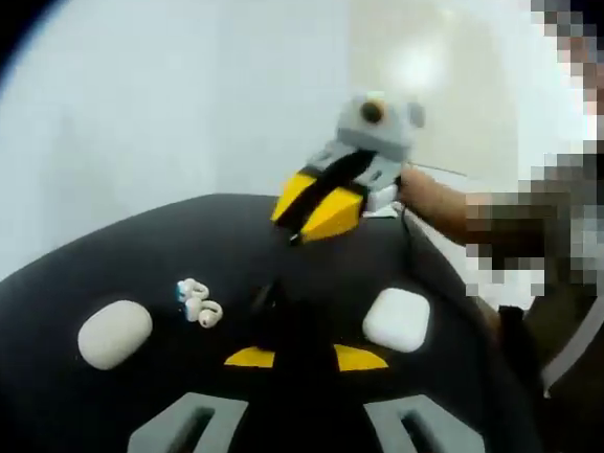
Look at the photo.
- Depth check: is the squarer case at (398, 318) in front of the surface at (199, 242) from the camera's point of view?
(A) Yes
(B) No
- (A)
- closer to camera: the surface at (408, 308) or the surface at (358, 303)?
(A) the surface at (358, 303)
(B) the surface at (408, 308)
- (B)
- I need the actual distance from the squarer case at (398, 318) to the surface at (358, 143), not the on-screen one.
(A) 82 millimetres
(B) 117 millimetres
(C) 168 millimetres
- (C)
- Give me the depth of the surface at (178, 221).
(A) 591 millimetres
(B) 419 millimetres
(C) 834 millimetres
- (B)
- The surface at (447, 263) or the surface at (214, 230): which one is farther away from the camera?
(A) the surface at (214, 230)
(B) the surface at (447, 263)
- (A)
- Range to the surface at (358, 143)?
(A) 211 millimetres
(B) 134 millimetres
- (A)
